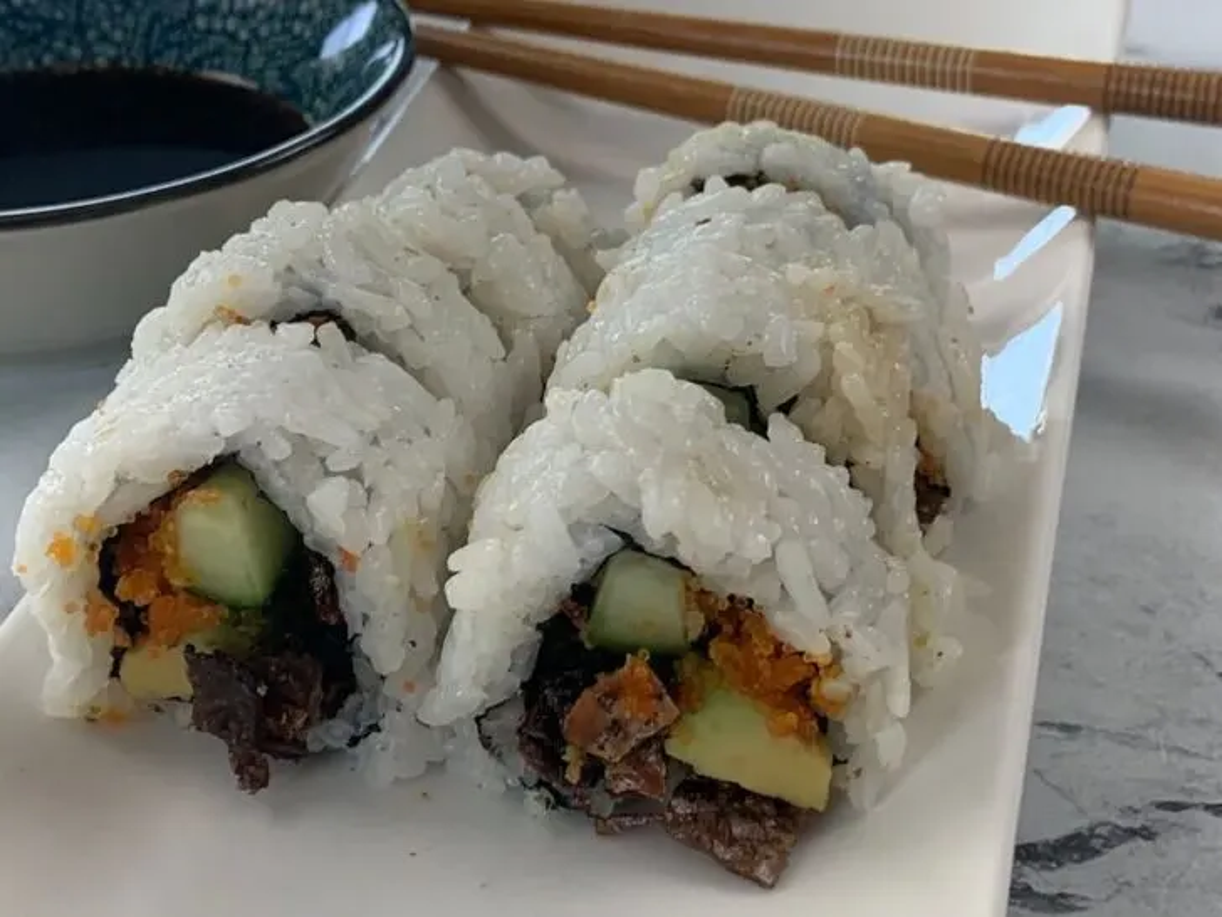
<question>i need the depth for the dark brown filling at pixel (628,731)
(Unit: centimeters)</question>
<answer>23.9cm</answer>
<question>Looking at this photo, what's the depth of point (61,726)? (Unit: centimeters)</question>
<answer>25.5cm</answer>
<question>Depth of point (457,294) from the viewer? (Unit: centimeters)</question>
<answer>27.7cm</answer>
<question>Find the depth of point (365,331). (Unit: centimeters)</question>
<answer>26.7cm</answer>
